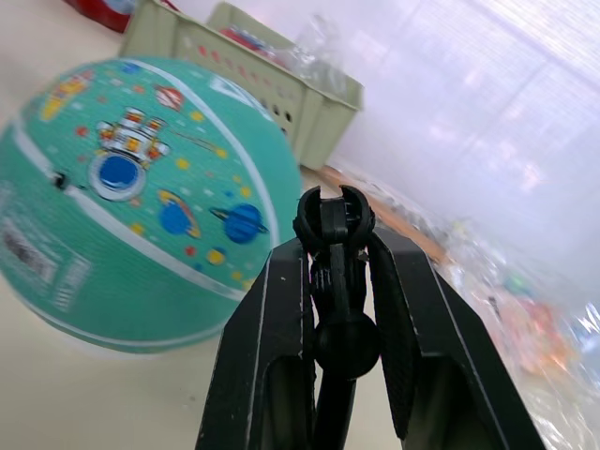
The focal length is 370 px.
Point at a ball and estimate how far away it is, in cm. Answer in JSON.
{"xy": [151, 183], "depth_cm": 15.2}
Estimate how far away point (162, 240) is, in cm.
15.4
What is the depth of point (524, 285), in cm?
60.8
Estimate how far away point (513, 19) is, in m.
0.586
